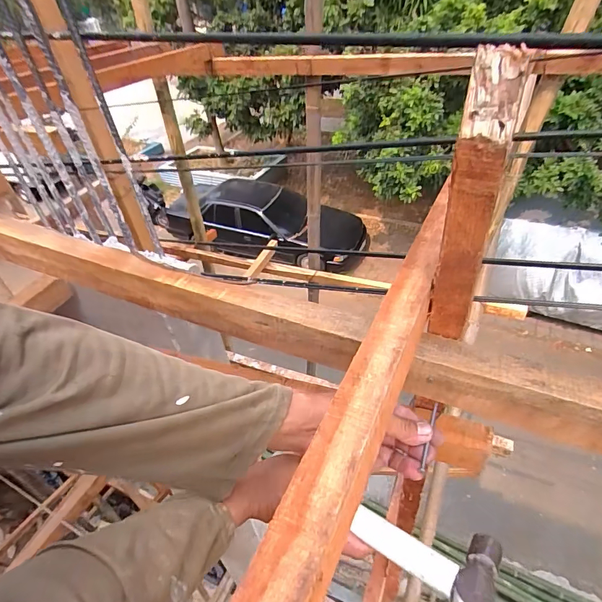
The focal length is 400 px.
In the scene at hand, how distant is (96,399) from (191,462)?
9.6 centimetres

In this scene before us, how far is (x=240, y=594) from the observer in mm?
206

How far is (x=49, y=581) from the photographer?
27.9 cm

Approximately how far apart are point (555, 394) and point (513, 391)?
0.03 meters

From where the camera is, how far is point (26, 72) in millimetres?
640

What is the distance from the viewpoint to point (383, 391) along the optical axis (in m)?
0.29

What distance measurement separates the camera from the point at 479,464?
48.1 cm

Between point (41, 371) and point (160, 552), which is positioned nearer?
point (41, 371)

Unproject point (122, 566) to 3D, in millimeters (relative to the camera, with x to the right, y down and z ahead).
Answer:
(-130, 193, 291)

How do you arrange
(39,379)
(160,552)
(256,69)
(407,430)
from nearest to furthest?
(39,379), (160,552), (407,430), (256,69)

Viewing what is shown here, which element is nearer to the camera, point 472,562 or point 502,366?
point 472,562

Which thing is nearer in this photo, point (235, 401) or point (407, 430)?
point (235, 401)

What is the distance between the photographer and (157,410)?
293 millimetres

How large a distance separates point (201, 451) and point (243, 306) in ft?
0.59

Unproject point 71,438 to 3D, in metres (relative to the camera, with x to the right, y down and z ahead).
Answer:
(-0.154, 0.092, 0.267)

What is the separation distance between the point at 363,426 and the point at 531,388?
18.9 centimetres

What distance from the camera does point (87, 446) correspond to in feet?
0.90

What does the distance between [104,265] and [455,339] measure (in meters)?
0.44

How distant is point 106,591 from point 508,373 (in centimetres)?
37.3

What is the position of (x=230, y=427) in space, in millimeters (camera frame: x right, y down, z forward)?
(-57, 102, 323)

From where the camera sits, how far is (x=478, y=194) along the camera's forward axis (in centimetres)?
30.6

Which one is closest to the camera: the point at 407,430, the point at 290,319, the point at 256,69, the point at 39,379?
the point at 39,379

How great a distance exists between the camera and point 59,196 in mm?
811
